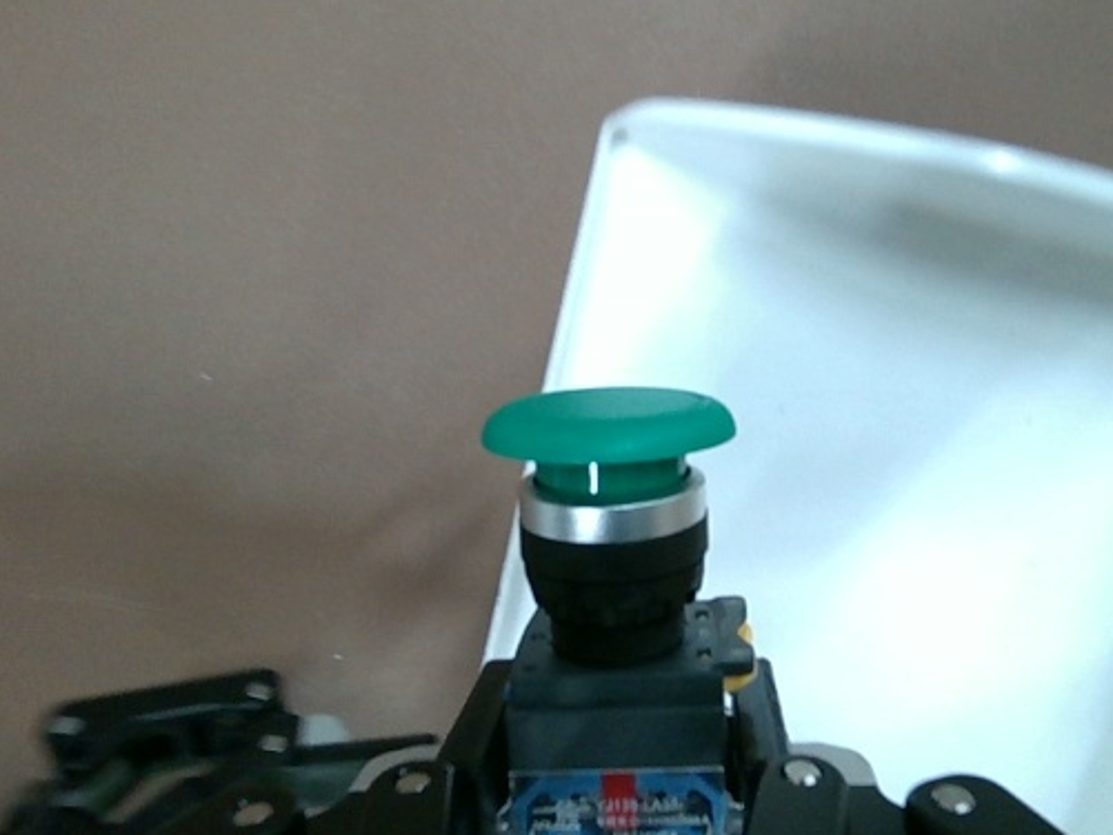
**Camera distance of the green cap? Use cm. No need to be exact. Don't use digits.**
Twelve centimetres.

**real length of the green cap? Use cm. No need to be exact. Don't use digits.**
Four centimetres.

